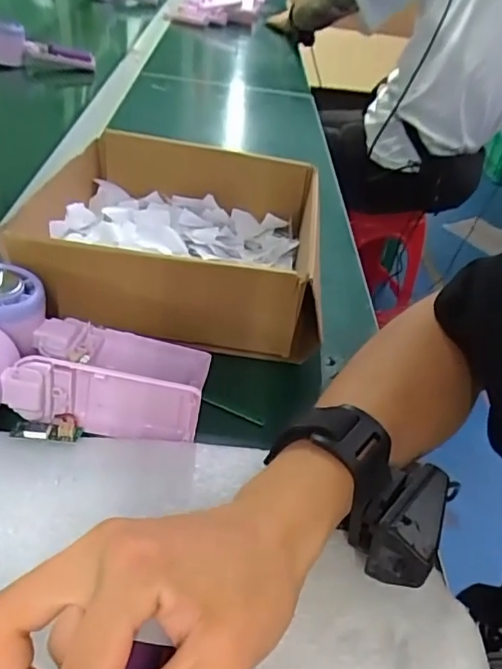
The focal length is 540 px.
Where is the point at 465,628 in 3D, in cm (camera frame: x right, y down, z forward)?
(10.3, 14.1, 24.4)

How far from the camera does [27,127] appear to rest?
108.1cm

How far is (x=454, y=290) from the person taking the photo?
0.344 meters

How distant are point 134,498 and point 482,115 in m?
1.269

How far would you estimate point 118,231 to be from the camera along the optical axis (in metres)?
0.472

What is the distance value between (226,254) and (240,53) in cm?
101.0

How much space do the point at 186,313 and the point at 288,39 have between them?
1191 mm

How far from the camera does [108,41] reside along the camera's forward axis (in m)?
1.922

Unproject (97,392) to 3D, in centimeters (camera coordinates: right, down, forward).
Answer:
(-9.4, 3.6, 32.8)

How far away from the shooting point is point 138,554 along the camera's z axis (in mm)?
175

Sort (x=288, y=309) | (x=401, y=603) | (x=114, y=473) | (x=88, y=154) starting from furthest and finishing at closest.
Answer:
(x=88, y=154), (x=288, y=309), (x=114, y=473), (x=401, y=603)

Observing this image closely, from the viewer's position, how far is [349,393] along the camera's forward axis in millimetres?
310

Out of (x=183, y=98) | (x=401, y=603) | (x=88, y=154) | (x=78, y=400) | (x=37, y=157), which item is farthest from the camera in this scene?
(x=37, y=157)

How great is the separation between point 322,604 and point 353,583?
22mm

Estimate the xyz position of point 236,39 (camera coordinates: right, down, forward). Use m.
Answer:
(-0.035, -0.686, 1.373)

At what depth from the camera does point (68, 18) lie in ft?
6.315

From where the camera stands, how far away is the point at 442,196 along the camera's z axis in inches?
52.07

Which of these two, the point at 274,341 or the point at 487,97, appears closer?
the point at 274,341

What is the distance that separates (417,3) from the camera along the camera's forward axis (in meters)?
1.257

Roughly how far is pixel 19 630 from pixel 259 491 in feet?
0.362

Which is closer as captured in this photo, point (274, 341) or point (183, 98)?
point (274, 341)

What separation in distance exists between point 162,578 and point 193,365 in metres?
0.210

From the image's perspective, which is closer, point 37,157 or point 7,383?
point 7,383
